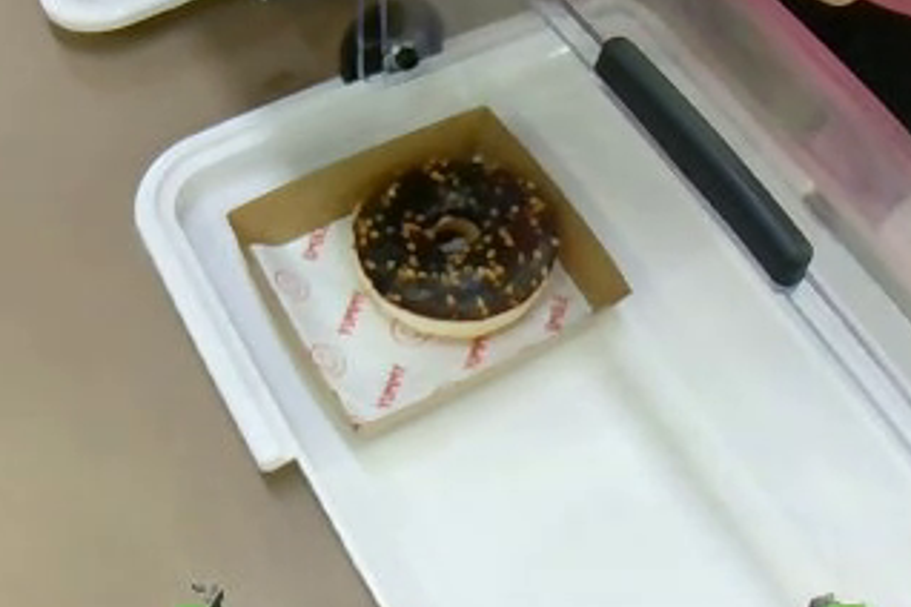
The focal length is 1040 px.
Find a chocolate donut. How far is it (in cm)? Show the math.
Position in the image: (454, 239)
Opposite edges: (359, 261), (554, 217)
Apparent size = √((554 − 359)² + (261 − 217)²) = 200 px
Actual size ≈ 9.3 cm
Depth = focal length × actual size / apparent size = 1040 × 9.3 / 200 = 48.4 cm
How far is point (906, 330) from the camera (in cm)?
27.6
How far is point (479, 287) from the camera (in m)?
0.457
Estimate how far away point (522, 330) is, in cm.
47.9
